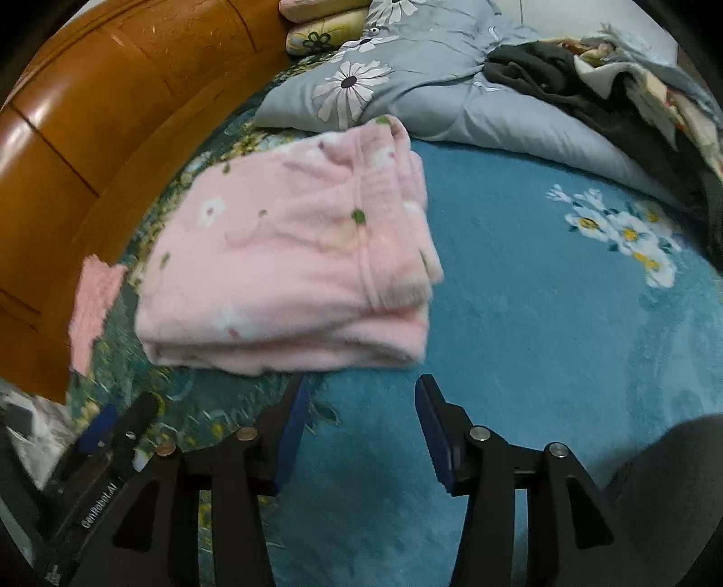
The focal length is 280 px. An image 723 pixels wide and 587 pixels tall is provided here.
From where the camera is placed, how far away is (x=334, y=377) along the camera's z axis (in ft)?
0.680

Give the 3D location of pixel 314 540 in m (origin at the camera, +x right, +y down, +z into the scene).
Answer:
(-0.035, 0.176, 0.153)

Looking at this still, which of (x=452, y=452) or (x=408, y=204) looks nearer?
(x=452, y=452)

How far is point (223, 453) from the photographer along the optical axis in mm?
65

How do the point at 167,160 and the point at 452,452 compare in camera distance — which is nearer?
the point at 452,452

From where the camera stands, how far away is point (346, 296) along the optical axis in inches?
6.22

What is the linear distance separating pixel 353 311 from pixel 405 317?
32 mm

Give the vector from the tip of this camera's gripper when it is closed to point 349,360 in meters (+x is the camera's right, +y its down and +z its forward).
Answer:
(-0.008, 0.000, 0.068)

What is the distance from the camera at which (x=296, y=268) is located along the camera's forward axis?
0.560 feet

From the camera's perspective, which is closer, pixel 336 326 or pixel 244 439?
pixel 244 439

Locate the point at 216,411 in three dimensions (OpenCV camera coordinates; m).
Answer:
(-0.126, 0.090, 0.209)

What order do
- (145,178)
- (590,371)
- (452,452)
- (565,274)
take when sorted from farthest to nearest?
1. (145,178)
2. (565,274)
3. (590,371)
4. (452,452)

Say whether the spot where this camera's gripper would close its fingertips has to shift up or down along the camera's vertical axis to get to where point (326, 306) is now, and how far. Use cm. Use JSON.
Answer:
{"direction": "up", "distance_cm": 3.8}

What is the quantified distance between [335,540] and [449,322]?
0.189m

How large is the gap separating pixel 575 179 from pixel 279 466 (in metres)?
0.362

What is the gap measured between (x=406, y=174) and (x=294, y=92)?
1.043ft

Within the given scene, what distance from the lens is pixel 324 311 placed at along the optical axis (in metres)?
0.162

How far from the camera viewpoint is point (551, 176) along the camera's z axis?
0.228 m

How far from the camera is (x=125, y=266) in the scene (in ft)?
1.205

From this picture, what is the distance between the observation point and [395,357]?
0.609ft

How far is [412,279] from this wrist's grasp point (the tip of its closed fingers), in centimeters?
6.2

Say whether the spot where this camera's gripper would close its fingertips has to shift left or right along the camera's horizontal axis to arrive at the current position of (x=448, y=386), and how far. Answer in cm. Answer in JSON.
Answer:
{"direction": "right", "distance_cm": 6.2}

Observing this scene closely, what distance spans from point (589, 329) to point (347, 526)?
239mm

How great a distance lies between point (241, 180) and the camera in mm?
240

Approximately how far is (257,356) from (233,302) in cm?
5.3

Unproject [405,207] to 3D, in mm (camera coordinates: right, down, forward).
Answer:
(29, -65, 166)

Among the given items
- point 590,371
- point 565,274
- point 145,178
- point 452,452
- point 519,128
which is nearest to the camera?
point 452,452
